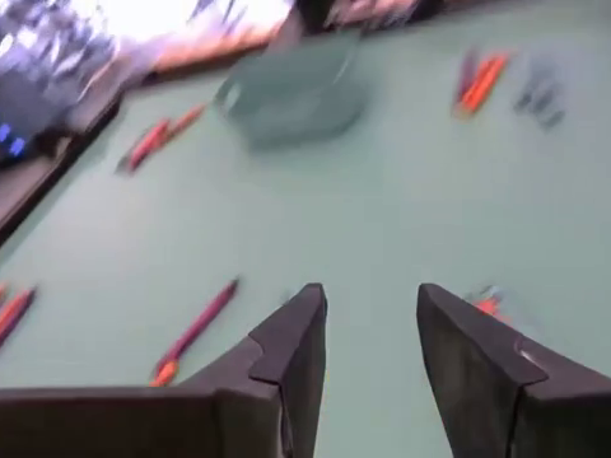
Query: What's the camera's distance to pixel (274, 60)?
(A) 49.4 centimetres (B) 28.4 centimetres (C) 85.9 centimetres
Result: (A)
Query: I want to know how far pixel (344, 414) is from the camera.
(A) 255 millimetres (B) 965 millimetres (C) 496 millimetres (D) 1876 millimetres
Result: (A)
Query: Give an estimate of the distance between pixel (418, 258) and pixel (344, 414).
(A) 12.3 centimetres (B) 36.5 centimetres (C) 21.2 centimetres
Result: (A)
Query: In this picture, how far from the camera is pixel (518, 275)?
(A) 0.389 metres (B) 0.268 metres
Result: (B)
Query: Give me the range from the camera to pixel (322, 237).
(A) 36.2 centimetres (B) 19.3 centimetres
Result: (A)
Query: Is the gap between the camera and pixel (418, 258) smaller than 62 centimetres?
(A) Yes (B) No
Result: (A)
